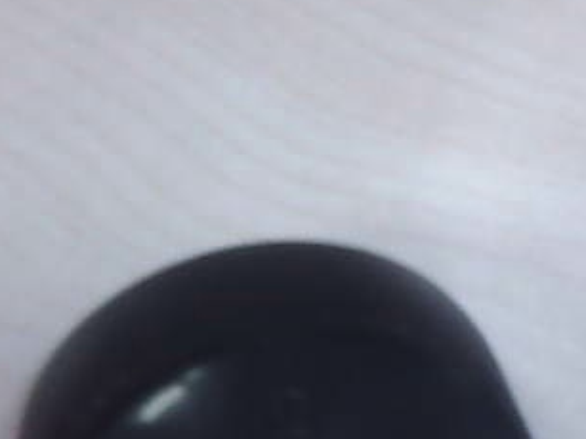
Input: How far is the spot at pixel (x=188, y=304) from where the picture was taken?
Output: Approx. 94 mm
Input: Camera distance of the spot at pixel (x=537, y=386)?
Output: Approx. 116 mm
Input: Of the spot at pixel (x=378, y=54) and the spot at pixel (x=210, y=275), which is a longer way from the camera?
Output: The spot at pixel (x=378, y=54)
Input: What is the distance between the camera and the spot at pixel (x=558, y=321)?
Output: Approx. 118 mm
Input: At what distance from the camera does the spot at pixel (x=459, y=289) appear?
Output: Approx. 117 mm
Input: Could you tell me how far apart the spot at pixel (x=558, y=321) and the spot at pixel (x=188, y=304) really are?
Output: Approx. 54 mm
